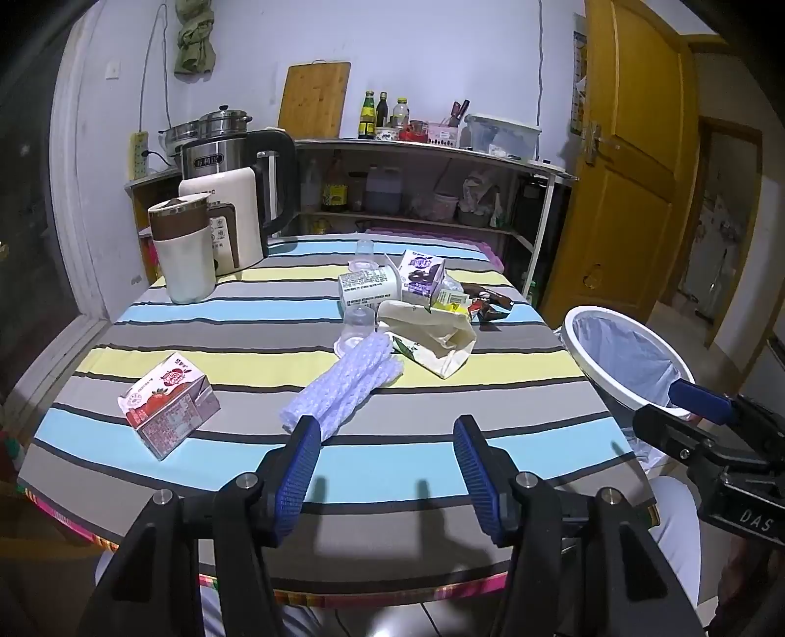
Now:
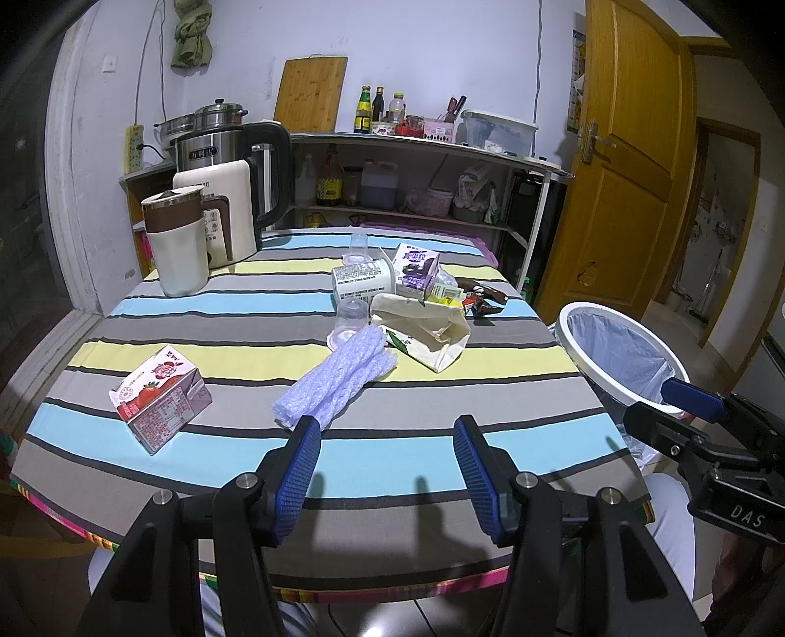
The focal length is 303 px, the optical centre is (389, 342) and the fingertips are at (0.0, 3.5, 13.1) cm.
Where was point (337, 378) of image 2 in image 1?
[344, 385]
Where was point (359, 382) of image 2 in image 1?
[366, 389]
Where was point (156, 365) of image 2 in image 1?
[164, 372]
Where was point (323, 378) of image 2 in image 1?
[330, 385]
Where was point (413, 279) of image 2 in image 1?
[419, 285]
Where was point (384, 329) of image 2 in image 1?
[391, 336]
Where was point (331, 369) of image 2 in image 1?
[338, 376]
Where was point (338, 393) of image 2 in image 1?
[345, 400]
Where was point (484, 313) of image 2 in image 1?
[490, 318]
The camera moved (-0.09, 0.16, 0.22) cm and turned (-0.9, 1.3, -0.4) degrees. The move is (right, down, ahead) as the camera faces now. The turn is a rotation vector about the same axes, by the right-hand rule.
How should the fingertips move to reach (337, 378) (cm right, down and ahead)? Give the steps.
Same point in image 1: (344, 385)
Lens distortion: small
With the camera's turn undone = (344, 385) rotated by (0.9, -1.3, 0.4) degrees = (337, 380)
Shift in y = 380 - 378 = 2 px, too small to triangulate
Depth by eye ≈ 20.8 cm
Right of the camera = (x - centre x) × depth / focal length = (337 - 389) × 20.8 / 303 = -3.6 cm
Down from the camera = (y - centre y) × depth / focal length = (378 - 342) × 20.8 / 303 = 2.5 cm
From the fingertips = (right, down, depth) - fingertips = (-3.6, 2.5, 20.8) - (0.0, 3.5, 13.1) = (-3.6, -1.0, 7.7) cm
Would closing now pinch that exact spot? no
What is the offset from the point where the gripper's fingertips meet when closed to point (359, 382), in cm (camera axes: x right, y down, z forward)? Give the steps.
Same point in image 1: (366, 389)
Lens distortion: small
With the camera's turn undone = (366, 389) rotated by (0.9, -1.3, 0.4) degrees = (359, 384)
Shift in y = 384 - 382 = 2 px, too small to triangulate
Depth by eye ≈ 22.4 cm
Right of the camera = (x - centre x) × depth / focal length = (359 - 389) × 22.4 / 303 = -2.2 cm
Down from the camera = (y - centre y) × depth / focal length = (382 - 342) × 22.4 / 303 = 3.0 cm
From the fingertips = (right, down, depth) - fingertips = (-2.2, 3.0, 22.4) - (0.0, 3.5, 13.1) = (-2.2, -0.5, 9.3) cm
Would closing now pinch that exact spot? no
